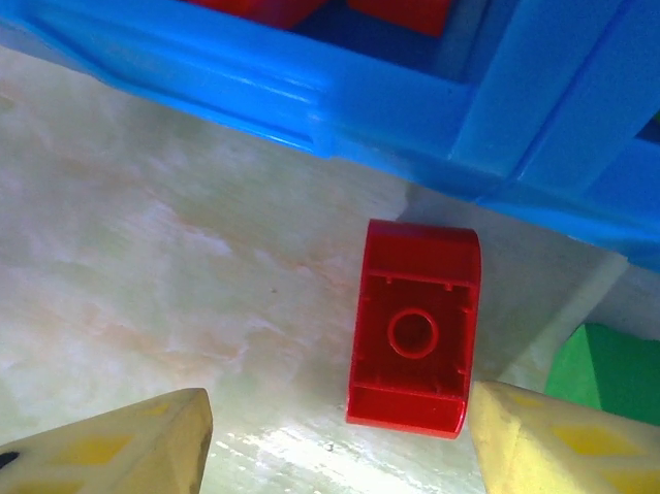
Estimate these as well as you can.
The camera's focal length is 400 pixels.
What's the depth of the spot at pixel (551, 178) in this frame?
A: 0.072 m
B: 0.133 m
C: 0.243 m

A

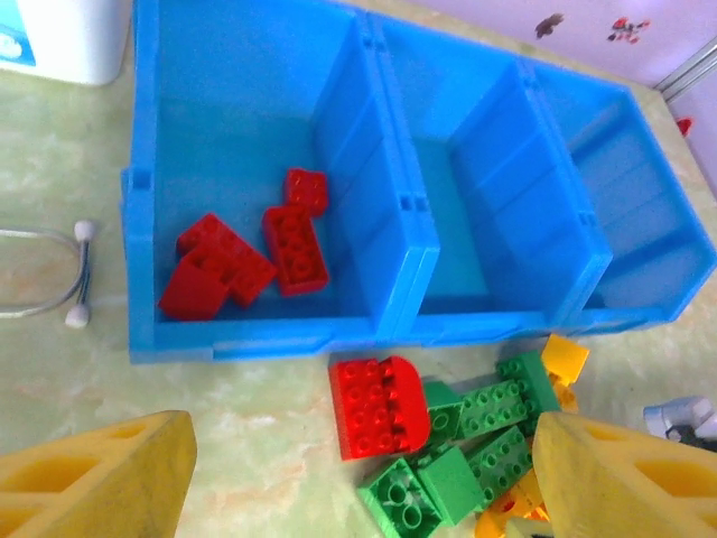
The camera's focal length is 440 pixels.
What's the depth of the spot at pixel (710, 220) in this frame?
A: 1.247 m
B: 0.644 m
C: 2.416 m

B

